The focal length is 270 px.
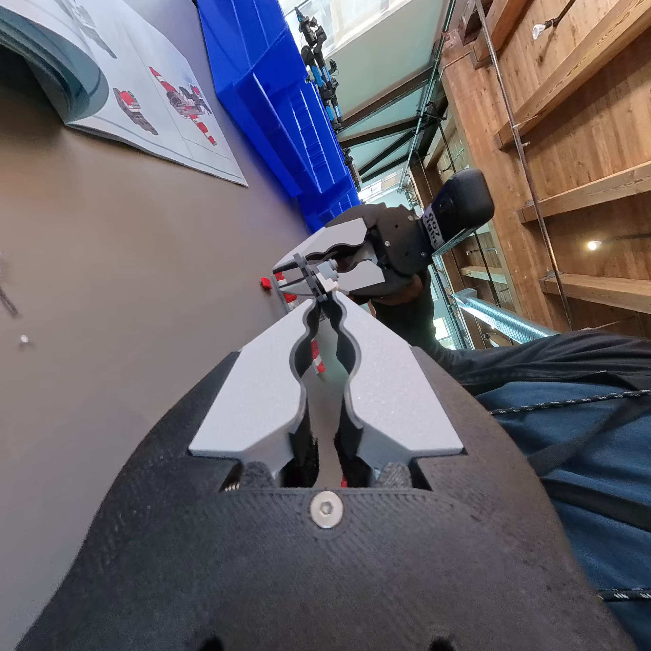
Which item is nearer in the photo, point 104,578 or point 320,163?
point 104,578

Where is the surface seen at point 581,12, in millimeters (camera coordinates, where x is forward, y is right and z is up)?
(2634, 2471, 3020)

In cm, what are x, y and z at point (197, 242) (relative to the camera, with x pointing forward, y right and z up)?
(18.0, -8.4, 5.4)

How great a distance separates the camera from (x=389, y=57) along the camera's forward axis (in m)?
4.063

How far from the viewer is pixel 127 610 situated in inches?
1.56

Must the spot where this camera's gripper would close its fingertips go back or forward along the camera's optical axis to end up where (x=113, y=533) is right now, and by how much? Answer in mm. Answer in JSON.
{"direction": "back", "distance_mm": 102}

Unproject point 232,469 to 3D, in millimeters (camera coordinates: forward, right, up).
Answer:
(61, -21, -32)

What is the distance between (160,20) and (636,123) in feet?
13.483

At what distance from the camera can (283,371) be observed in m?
0.086

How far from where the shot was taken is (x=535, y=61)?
3360mm

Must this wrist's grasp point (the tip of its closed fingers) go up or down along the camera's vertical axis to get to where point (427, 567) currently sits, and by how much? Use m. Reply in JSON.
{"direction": "down", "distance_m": 0.055}

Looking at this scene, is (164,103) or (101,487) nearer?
(101,487)

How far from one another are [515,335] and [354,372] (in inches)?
218.52

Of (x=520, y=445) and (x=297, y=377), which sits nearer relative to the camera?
(x=297, y=377)

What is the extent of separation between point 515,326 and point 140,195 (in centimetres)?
551.2

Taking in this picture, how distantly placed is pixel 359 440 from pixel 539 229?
18.977 feet

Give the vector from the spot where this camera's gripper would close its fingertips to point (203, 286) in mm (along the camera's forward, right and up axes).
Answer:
(18, -76, 8)

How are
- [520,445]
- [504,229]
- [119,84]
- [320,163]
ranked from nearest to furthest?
[119,84] < [520,445] < [320,163] < [504,229]

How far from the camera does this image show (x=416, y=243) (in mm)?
281

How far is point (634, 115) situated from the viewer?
2515mm

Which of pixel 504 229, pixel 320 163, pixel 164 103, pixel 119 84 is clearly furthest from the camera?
pixel 504 229

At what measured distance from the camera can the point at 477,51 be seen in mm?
3885

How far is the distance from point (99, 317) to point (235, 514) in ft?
0.318

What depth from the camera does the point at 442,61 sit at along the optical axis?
4.188 metres

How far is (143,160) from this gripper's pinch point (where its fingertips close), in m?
0.135

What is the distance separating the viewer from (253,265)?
246mm

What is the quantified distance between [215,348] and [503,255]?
221.06 inches
